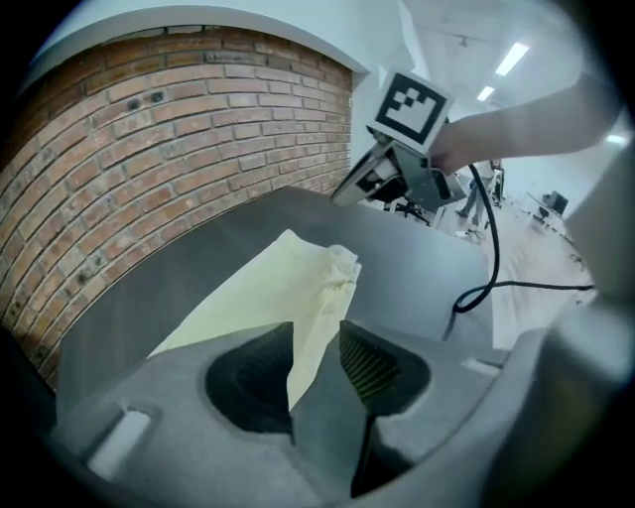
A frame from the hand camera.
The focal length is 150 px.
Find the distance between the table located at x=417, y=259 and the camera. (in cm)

28.9 cm, roughly.

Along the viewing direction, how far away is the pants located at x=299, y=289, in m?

About 0.249 m from the camera.

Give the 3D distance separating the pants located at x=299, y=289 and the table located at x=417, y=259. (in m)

Roughly 0.255 m.

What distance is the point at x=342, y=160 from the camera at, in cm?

Its depth is about 94.6 cm.

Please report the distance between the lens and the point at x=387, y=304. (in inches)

It's about 8.6 in away.

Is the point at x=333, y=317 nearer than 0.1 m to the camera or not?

no

